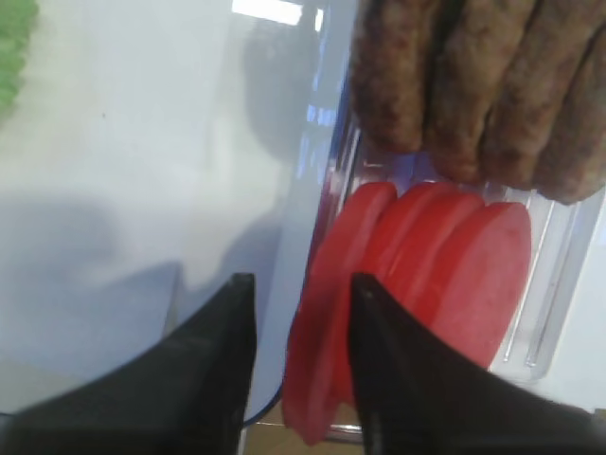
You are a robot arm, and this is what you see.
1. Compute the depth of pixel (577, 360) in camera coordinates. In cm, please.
around 21.7 cm
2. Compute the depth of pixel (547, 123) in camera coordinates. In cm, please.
around 12.6 cm
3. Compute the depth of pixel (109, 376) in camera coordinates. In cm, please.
around 6.9 cm
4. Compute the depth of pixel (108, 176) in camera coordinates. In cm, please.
around 17.1 cm
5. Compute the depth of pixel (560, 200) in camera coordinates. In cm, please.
around 15.3 cm
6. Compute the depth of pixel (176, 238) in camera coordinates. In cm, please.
around 17.8 cm
